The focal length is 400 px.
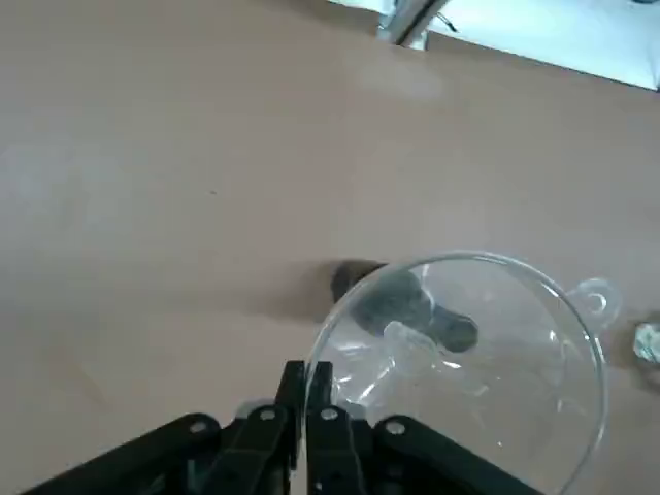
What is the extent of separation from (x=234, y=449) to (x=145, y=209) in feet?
1.65

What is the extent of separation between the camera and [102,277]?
0.52m

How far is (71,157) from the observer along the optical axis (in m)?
0.51

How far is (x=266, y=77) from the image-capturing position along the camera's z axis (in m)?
0.56

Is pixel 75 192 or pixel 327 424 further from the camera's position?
pixel 75 192

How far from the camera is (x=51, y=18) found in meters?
0.50

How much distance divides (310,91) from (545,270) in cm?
46.3

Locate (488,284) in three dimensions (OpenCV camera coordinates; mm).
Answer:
(66, 13, 169)

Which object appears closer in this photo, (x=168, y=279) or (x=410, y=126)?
(x=168, y=279)

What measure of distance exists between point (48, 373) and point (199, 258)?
0.784 feet

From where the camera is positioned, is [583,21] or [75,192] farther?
[583,21]

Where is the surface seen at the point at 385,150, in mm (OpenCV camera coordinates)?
(78, -152, 589)

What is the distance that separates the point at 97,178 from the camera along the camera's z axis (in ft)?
1.69

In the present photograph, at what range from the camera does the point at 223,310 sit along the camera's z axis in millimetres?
551

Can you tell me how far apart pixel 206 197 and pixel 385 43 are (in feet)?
1.12

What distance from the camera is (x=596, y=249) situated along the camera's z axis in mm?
664

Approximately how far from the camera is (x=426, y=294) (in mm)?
162

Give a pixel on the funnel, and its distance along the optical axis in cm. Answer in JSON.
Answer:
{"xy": [469, 356], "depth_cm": 17.2}
